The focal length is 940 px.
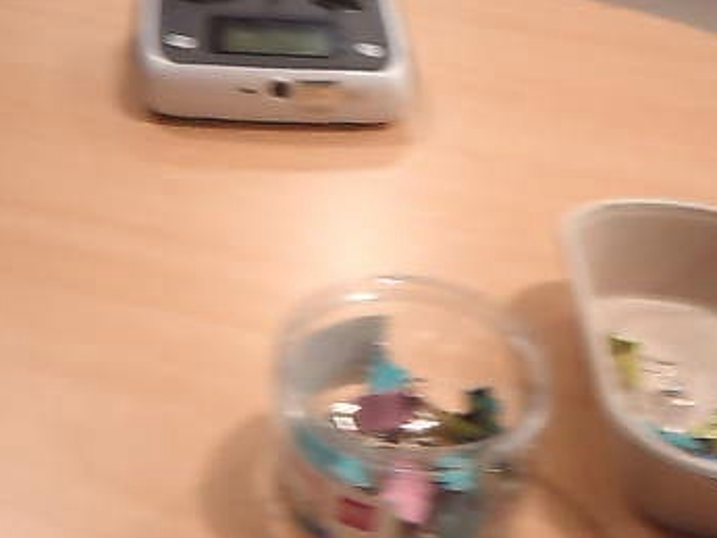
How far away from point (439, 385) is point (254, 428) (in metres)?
0.084

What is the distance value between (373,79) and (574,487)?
1.032 feet

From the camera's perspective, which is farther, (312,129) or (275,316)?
(312,129)

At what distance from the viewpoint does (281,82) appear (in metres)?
0.589

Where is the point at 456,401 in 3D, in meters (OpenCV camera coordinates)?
(0.042, 0.058, 0.404)

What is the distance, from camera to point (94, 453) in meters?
0.369

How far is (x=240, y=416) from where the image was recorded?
1.286 ft

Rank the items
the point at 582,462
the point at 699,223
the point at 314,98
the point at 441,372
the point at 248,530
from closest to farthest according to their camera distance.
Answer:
the point at 248,530 < the point at 582,462 < the point at 441,372 < the point at 699,223 < the point at 314,98

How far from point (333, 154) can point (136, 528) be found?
0.304 metres

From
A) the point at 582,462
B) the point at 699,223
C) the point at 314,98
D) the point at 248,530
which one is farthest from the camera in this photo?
the point at 314,98

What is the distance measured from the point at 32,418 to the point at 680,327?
11.88 inches

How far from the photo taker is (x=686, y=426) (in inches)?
15.48

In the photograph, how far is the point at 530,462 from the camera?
1.252 feet

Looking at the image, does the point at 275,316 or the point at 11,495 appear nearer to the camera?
the point at 11,495

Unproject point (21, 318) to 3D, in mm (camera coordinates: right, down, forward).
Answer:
(-153, 23, 434)

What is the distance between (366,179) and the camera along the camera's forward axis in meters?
0.566

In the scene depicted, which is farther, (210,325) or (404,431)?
(210,325)

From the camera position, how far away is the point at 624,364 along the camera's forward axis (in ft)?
1.344

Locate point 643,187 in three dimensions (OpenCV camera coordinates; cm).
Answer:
(17.6, -5.0, 58.3)

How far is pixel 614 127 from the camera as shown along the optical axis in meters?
0.651

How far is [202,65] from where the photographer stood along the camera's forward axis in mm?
584

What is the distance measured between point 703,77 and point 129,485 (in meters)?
0.566

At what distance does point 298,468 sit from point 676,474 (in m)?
0.133
